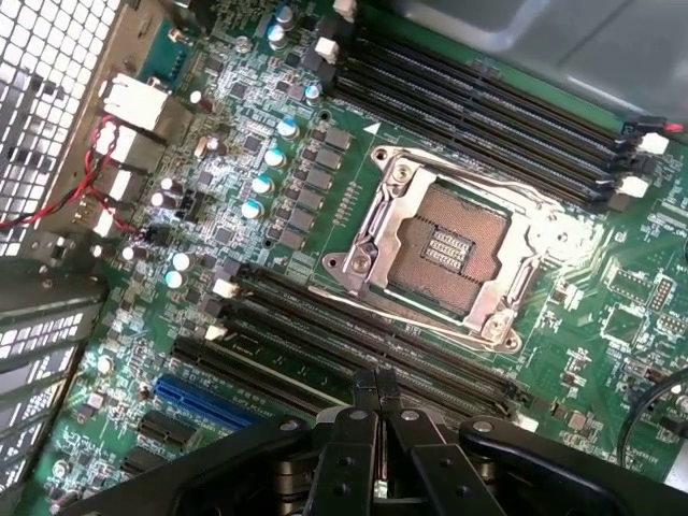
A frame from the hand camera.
How far back from the lens is the spot at pixel 548,271? -> 19.9 cm
nearer the camera? the spot at pixel 479,495 or the spot at pixel 650,248 -> The spot at pixel 479,495
I want to know how far the spot at pixel 138,286 is from the camera. -> 20.8 cm
